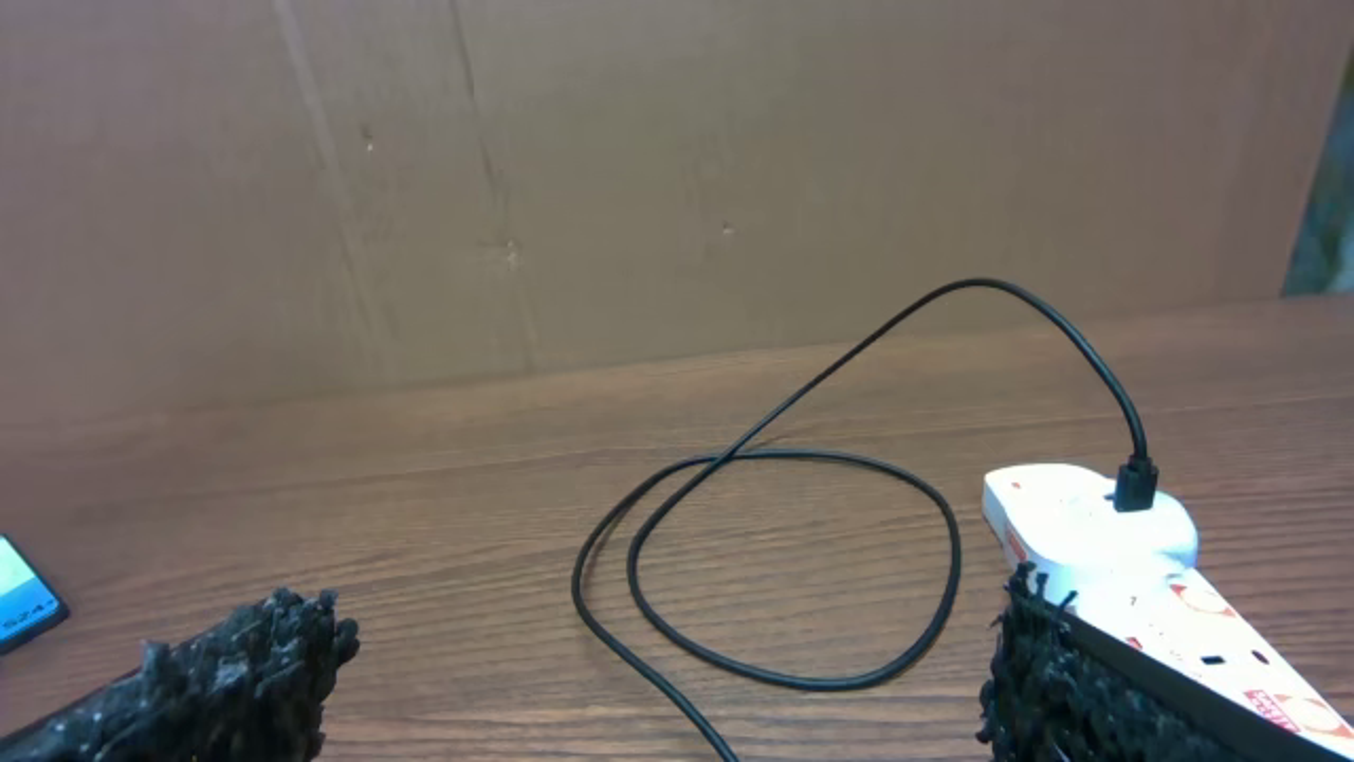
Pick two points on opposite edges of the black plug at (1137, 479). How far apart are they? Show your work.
Actual size ≈ 2.4 cm
Edge pixels: (1131, 511), (1142, 455)
Size in the image = √((1142 − 1131)² + (511 − 455)²) = 57 px
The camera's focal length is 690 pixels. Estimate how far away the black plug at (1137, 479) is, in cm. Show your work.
Distance from the camera = focal length × actual size ÷ size in the image = 690 × 2.4 ÷ 57 = 29.1 cm
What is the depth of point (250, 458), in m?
0.57
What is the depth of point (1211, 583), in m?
0.32
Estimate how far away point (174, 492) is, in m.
0.54
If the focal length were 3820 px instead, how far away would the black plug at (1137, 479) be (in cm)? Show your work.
Distance from the camera = focal length × actual size ÷ size in the image = 3820 × 2.4 ÷ 57 = 160.8 cm
